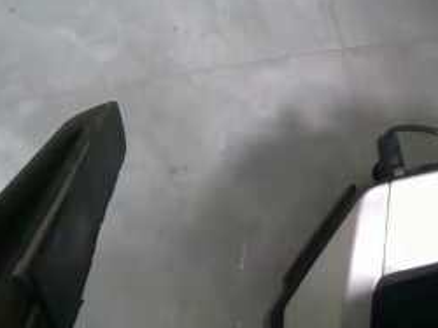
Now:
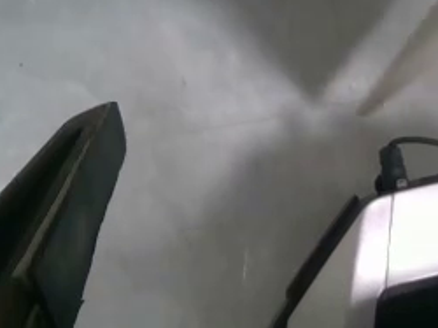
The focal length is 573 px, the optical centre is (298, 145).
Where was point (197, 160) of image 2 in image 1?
[186, 104]
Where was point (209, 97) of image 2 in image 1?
[199, 42]
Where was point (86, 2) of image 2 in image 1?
out of view
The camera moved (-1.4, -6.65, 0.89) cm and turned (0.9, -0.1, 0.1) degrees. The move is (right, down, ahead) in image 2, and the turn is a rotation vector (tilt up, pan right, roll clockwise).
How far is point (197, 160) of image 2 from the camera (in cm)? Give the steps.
Match in image 1: (186, 104)
Lens distortion: small
With the camera's turn undone = (186, 104) rotated by (-0.9, 0.1, -0.1) degrees = (187, 113)
Shift in y = 113 − 160 = -47 px
Pixels from centre = 113 − 145 = -32 px
Depth = (focal length × move down − pixels from centre × move ahead) / shift = (573 × (-6.65) − (-32) × 0.89) / (-47) = (-3810.45 − (-28.48)) / (-47) = -3781.97 / (-47) = 80.5 cm
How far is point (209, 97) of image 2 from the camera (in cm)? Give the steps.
Match in image 1: (199, 42)
Lens distortion: small
With the camera's turn undone = (199, 42) rotated by (-0.9, 0.1, -0.1) degrees = (200, 51)
Shift in y = 51 − 97 = -46 px
Pixels from centre = 51 − 145 = -94 px
Depth = (focal length × move down − pixels from centre × move ahead) / shift = (573 × (-6.65) − (-94) × 0.89) / (-46) = (-3810.45 − (-83.66)) / (-46) = -3726.79 / (-46) = 81.0 cm
